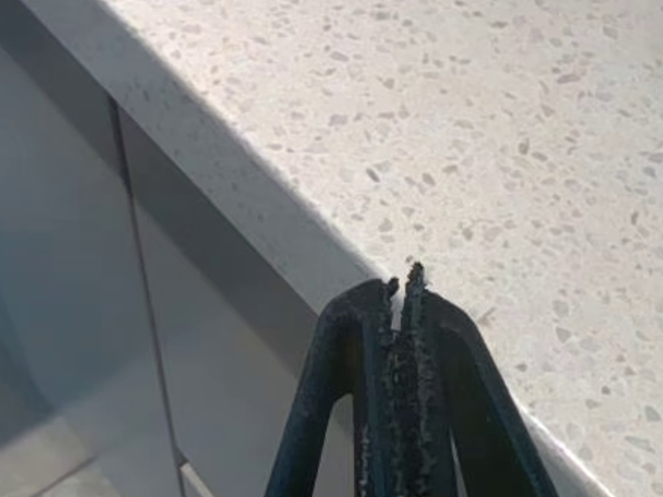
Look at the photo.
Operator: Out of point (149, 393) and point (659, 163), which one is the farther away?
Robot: point (149, 393)
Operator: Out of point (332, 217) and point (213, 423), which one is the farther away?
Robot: point (213, 423)
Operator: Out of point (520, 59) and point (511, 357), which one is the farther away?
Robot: point (520, 59)
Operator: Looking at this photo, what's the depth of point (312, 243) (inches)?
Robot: 9.5
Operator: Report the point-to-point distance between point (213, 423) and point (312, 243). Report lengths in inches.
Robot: 11.2
